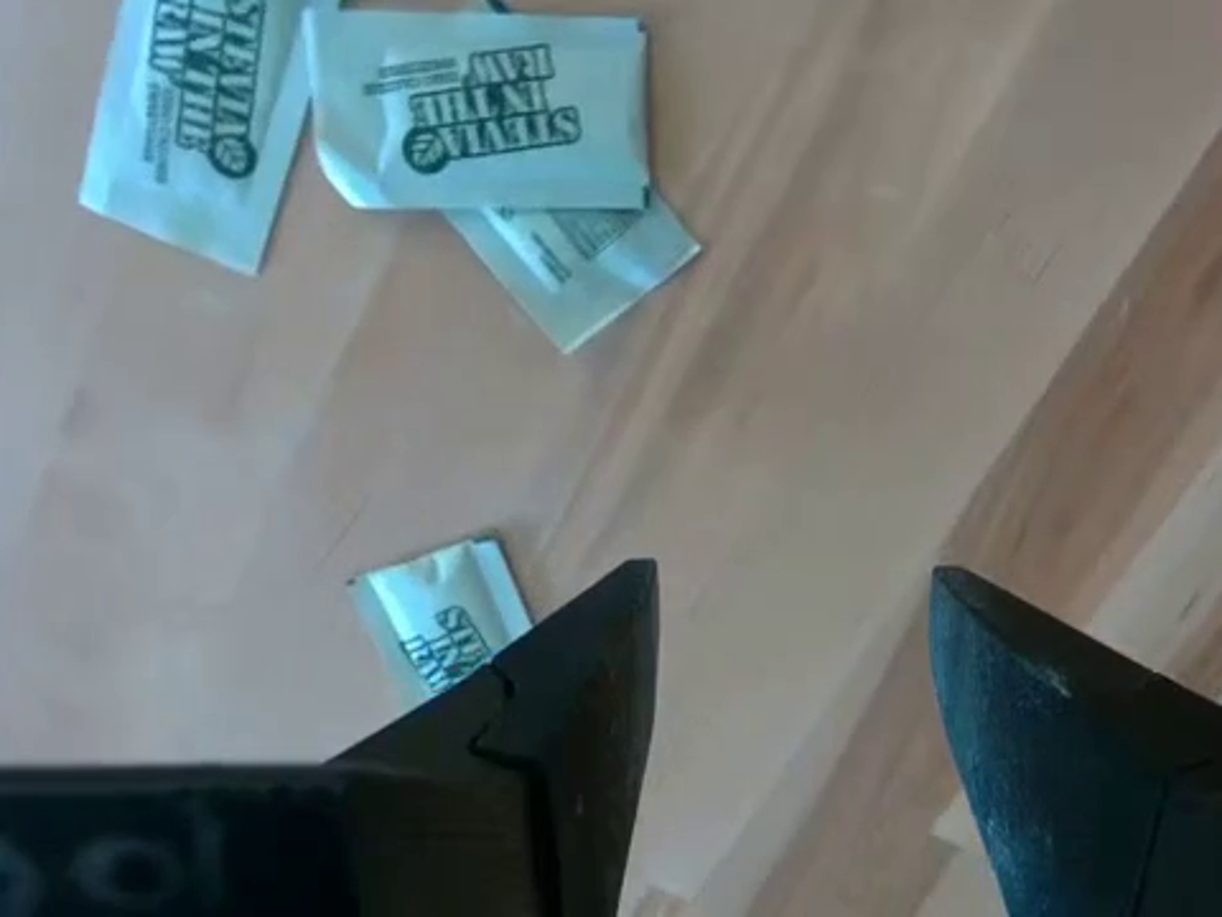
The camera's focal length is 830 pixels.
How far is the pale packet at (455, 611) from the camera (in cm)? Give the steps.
Actual size ≈ 3.5 cm
Endpoints: (379, 643), (515, 587)
Size in pixels = √((515 - 379)² + (643 - 587)²) = 147 px
Distance from the camera = focal length · actual size / size in pixels = 830 · 3.5 / 147 = 19.8 cm
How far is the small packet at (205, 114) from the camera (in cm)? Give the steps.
Actual size ≈ 3.6 cm
Endpoints: (102, 87), (297, 139)
Size in pixels = √((297 - 102)² + (139 - 87)²) = 202 px
Distance from the camera = focal length · actual size / size in pixels = 830 · 3.6 / 202 = 14.8 cm
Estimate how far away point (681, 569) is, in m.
0.190
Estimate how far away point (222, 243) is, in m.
0.163
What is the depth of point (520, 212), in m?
0.164
